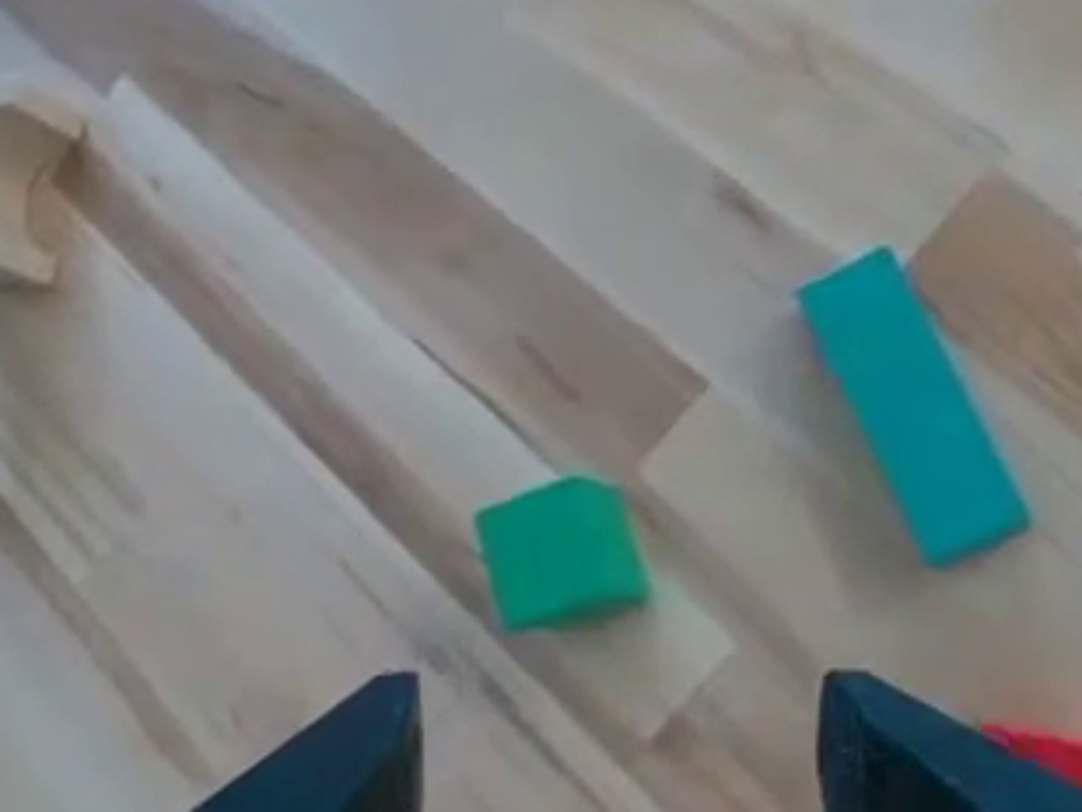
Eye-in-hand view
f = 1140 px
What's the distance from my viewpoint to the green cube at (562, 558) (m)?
0.272 m
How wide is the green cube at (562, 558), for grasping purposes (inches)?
1.5 in
